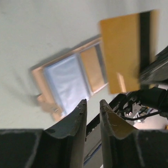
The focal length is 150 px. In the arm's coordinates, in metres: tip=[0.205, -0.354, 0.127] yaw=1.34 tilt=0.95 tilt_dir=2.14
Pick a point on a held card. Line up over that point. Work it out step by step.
Held card: at (123, 52)
Spot straight below the gripper: (39, 83)
Offset right in the picture ≈ 0.026 m
Offset up in the picture ≈ 0.049 m
Picture right, in the arm's axes = (cos(yaw), sin(yaw)) = (cos(1.34), sin(1.34)) = (0.229, 0.973)
Picture up, in the arm's axes = (-sin(yaw), cos(yaw)) = (-0.973, 0.229)
Move = offset right × picture right + offset up × picture up = 0.026 × (0.229, 0.973) + 0.049 × (-0.973, 0.229) = (-0.042, 0.037) m
Goal = tip + move = (0.205, -0.354) + (-0.042, 0.037) = (0.163, -0.317) m
Distance to move = √((-0.042)² + 0.037²) = 0.056 m
Lined up before moving (within 0.02 m)? 0.056 ≥ 0.02, so no
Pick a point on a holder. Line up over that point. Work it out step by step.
Holder: at (68, 84)
Spot straight below the gripper: (39, 83)
Offset right in the picture ≈ 0.051 m
Offset up in the picture ≈ -0.011 m
Picture right, in the arm's axes = (cos(yaw), sin(yaw)) = (cos(1.34), sin(1.34)) = (0.229, 0.973)
Picture up, in the arm's axes = (-sin(yaw), cos(yaw)) = (-0.973, 0.229)
Move = offset right × picture right + offset up × picture up = 0.051 × (0.229, 0.973) + (-0.011) × (-0.973, 0.229) = (0.022, 0.047) m
Goal = tip + move = (0.205, -0.354) + (0.022, 0.047) = (0.227, -0.307) m
Distance to move = √(0.022² + 0.047²) = 0.052 m
Lined up before moving (within 0.02 m)? 0.052 ≥ 0.02, so no
